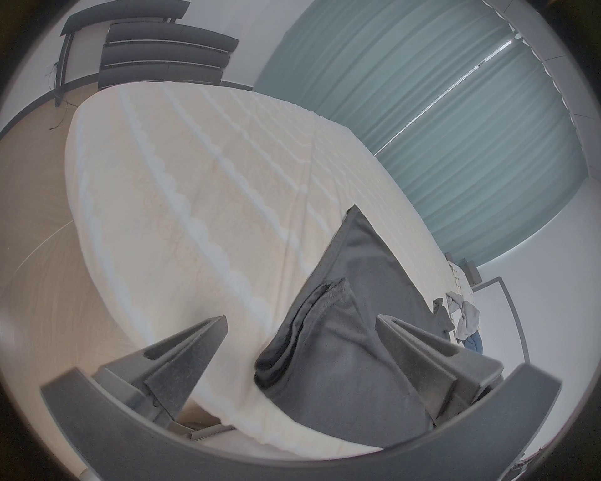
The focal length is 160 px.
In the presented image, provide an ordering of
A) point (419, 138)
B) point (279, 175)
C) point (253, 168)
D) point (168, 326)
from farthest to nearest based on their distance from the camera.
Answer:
point (419, 138) → point (279, 175) → point (253, 168) → point (168, 326)

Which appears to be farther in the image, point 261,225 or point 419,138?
point 419,138

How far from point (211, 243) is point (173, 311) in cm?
6.2

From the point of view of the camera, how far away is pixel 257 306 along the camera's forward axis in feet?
0.42

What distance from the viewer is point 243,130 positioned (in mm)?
239

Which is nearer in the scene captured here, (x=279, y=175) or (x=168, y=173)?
(x=168, y=173)

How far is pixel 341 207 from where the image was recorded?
30.3cm

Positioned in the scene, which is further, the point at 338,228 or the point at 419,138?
the point at 419,138

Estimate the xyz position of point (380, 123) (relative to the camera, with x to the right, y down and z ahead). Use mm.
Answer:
(725, -1050, 1168)

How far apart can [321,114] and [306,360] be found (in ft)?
6.14

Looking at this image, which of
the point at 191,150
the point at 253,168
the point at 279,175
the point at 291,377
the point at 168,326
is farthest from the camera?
the point at 279,175

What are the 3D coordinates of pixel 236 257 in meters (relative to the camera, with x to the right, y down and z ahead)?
(-0.055, 0.015, 0.137)

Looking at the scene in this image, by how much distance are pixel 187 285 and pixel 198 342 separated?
0.06 meters

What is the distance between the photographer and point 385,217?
1.476 ft

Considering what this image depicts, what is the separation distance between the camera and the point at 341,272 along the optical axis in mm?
202

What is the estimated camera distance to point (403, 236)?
489mm

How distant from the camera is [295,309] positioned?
0.14 m

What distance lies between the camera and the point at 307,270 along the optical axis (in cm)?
17.9

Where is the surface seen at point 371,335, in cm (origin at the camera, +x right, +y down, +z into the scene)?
(9.0, 11.9, 17.6)

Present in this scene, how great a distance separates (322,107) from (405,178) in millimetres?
1068

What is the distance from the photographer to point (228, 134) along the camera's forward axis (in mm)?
209

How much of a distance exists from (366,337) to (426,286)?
408mm

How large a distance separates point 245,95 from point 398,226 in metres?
0.60
